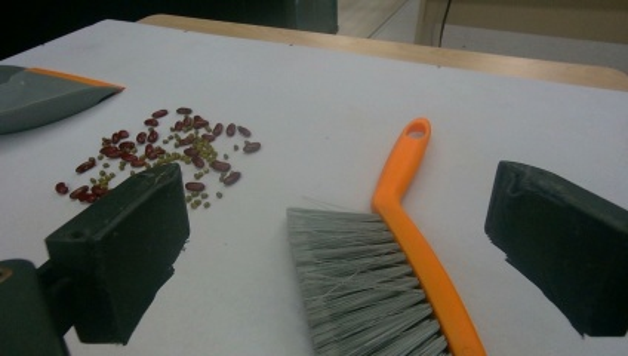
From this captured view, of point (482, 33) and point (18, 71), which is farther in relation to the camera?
point (482, 33)

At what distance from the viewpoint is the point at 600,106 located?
0.990ft

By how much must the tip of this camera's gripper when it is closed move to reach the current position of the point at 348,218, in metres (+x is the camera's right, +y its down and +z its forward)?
(0.015, 0.021, 0.103)

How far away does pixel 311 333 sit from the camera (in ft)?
0.55

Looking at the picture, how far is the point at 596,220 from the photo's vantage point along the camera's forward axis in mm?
63

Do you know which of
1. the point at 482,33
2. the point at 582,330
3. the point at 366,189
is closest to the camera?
the point at 582,330

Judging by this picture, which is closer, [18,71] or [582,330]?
[582,330]

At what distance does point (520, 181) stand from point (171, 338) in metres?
0.18

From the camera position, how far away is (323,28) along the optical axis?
1953mm

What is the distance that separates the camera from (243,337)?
17.3 cm

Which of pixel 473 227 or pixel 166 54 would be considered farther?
pixel 166 54

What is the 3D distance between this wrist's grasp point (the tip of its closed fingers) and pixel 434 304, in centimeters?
9.8

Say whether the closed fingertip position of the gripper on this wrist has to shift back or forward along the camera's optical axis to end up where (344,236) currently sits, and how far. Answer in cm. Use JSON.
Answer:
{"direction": "forward", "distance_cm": 9.0}

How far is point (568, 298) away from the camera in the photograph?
0.07 m

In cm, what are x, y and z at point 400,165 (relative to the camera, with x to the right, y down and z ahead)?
(6.5, -0.9, 24.0)

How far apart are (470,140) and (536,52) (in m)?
1.37

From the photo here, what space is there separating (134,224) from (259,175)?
196 millimetres

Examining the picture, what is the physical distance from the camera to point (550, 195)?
7.1cm

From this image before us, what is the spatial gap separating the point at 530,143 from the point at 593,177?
0.05 meters

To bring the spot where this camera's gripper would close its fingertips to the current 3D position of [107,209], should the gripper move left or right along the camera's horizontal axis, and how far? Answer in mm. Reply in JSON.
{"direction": "left", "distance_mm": 52}

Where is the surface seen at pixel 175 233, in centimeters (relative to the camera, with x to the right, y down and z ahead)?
(-3.5, 1.4, 8.1)

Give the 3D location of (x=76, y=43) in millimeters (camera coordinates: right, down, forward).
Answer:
(-379, -214, 510)

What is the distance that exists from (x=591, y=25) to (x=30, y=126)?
1.61m

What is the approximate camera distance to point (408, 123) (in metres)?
0.30

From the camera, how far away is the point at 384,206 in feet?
0.70

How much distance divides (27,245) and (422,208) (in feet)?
0.93

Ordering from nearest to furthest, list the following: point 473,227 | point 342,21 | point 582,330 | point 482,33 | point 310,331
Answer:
point 582,330
point 310,331
point 473,227
point 482,33
point 342,21
